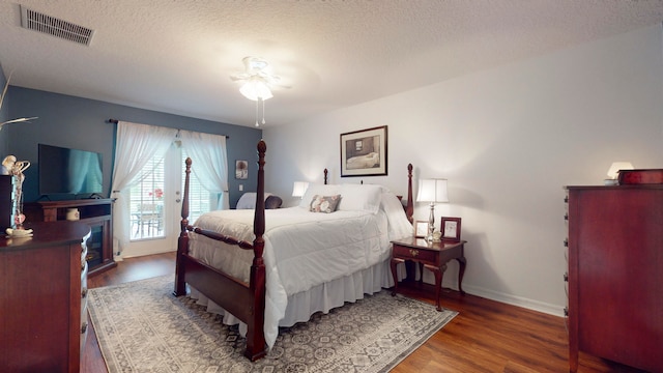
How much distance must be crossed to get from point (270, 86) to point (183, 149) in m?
2.71

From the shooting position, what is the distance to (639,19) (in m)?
2.10

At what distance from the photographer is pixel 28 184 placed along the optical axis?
3.60m

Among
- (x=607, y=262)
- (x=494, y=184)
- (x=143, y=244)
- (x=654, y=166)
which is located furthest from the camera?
(x=143, y=244)

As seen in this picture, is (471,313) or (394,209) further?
(394,209)

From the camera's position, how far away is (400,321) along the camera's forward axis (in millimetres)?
2408

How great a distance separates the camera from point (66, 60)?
2822 millimetres

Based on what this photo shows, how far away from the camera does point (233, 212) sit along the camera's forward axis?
9.65ft

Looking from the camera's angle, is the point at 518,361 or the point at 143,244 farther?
the point at 143,244

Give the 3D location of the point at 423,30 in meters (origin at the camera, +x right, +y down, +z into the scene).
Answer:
(0.74, -1.26, 2.25)

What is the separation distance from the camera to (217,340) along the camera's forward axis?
209cm

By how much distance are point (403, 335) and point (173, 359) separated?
5.41 feet

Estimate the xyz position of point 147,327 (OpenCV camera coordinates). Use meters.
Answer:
(-1.49, 1.15, 2.27)

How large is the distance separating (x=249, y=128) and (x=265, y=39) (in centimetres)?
374

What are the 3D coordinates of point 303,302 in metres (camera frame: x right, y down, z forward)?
(-0.24, 0.97, 2.33)

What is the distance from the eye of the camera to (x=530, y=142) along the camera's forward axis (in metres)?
2.72

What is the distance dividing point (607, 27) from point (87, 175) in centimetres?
591

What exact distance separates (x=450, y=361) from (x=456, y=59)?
103 inches

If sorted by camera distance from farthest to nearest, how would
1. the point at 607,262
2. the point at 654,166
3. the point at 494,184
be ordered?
the point at 494,184 → the point at 654,166 → the point at 607,262

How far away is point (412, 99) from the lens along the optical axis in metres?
3.61

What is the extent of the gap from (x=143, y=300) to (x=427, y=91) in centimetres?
391

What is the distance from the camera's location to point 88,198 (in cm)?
402

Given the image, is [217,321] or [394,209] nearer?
[217,321]
